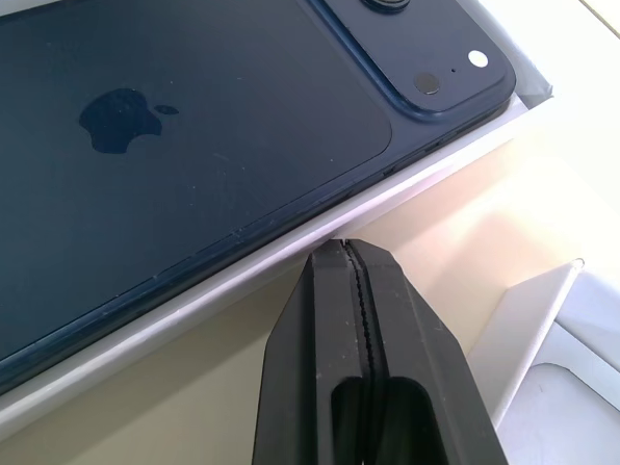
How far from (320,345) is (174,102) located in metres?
0.066

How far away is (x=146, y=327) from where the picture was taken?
81mm

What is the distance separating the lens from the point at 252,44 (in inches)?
4.00

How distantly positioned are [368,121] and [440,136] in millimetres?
19

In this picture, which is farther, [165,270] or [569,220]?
[569,220]

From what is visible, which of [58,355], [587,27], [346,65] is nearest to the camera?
[58,355]

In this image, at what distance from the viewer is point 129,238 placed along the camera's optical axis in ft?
0.270

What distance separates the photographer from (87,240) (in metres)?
0.081

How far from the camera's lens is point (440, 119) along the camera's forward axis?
0.105m

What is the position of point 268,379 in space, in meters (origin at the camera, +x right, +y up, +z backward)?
(-0.006, -0.022, -0.061)

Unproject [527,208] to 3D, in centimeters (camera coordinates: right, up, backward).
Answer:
(7.5, 0.8, -14.0)

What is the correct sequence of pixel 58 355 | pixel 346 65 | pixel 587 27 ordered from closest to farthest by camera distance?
pixel 58 355 < pixel 346 65 < pixel 587 27

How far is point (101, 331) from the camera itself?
0.251 feet

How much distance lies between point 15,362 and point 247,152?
0.059m

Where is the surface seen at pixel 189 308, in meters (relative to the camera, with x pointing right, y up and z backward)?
(-0.024, -0.015, -0.084)

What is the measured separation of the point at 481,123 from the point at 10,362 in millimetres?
118

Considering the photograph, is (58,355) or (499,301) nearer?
(58,355)

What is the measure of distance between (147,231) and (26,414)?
41 mm

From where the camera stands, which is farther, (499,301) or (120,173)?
(499,301)

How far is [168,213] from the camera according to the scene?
0.085 metres

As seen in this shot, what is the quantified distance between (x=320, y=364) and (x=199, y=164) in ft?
0.171

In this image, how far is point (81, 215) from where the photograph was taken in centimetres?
8.2

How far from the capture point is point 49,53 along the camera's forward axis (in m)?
0.095
